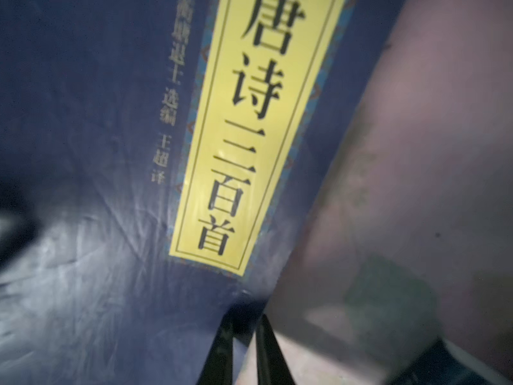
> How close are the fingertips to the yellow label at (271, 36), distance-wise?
0.097 m
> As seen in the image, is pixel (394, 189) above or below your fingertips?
above
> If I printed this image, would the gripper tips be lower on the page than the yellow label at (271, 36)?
yes
